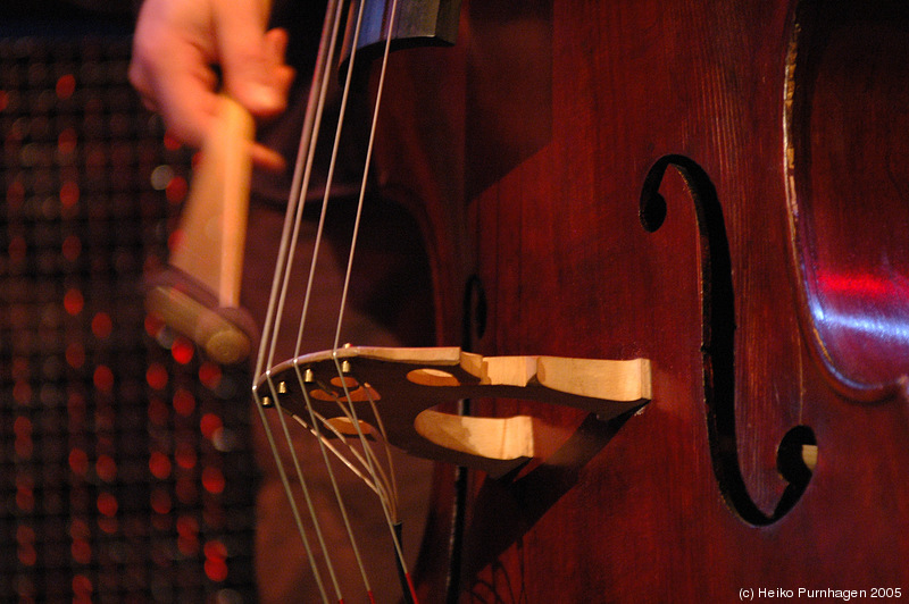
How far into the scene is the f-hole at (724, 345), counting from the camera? Its depth is about 56.6 centimetres.
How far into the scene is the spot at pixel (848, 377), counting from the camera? Its depth is about 50.8 centimetres.
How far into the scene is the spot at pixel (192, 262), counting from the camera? Its depth is about 78.0 centimetres.
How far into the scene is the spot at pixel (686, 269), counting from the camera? Its depth is about 58.4 centimetres.
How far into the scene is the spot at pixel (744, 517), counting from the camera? Its depth is about 53.7 centimetres.
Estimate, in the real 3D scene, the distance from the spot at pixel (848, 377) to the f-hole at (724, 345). I get 7.1 centimetres.
